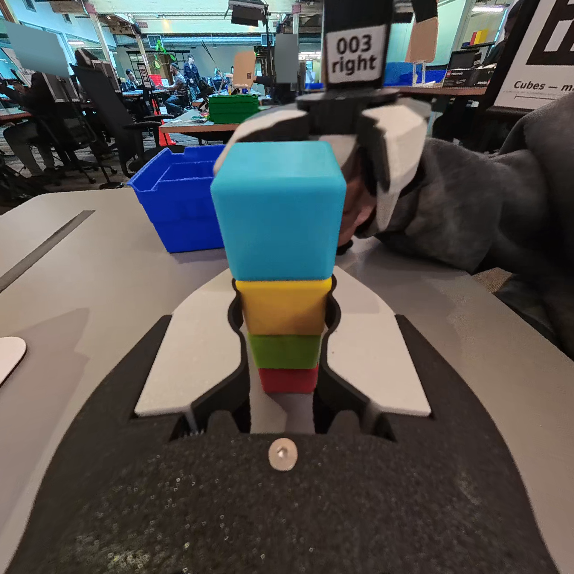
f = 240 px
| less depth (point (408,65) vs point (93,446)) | point (93,446) |
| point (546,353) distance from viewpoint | 21.4 cm |
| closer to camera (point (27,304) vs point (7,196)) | point (27,304) |
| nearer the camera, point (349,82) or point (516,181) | point (349,82) |
